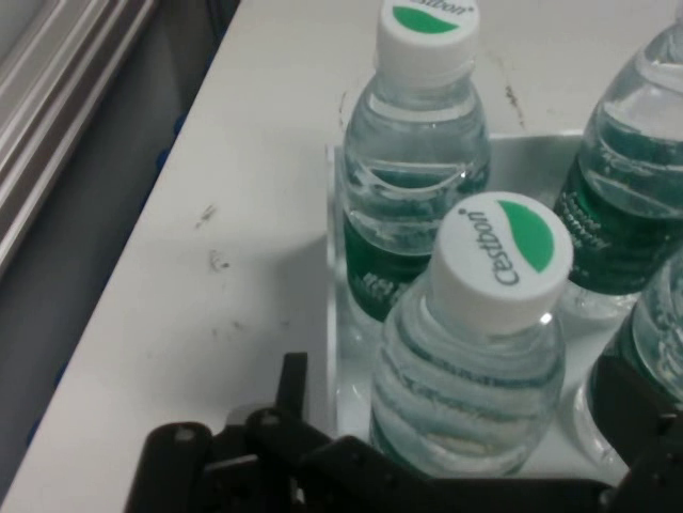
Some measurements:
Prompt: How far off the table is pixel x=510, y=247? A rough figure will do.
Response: Relative to the table, the height of pixel x=510, y=247 is 192 mm.

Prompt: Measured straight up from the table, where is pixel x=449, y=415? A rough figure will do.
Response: Pixel x=449, y=415 is 137 mm above the table.

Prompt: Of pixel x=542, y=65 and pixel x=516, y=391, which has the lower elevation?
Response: The one that's lower is pixel x=542, y=65.

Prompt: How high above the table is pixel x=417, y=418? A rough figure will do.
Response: Pixel x=417, y=418 is 129 mm above the table.

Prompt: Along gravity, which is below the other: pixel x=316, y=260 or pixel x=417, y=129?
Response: The one that's lower is pixel x=316, y=260.

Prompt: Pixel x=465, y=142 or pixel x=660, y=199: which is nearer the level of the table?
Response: Of pixel x=465, y=142 and pixel x=660, y=199, pixel x=660, y=199 is lower.

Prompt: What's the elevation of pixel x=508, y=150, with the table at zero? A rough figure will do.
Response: Pixel x=508, y=150 is 67 mm above the table.

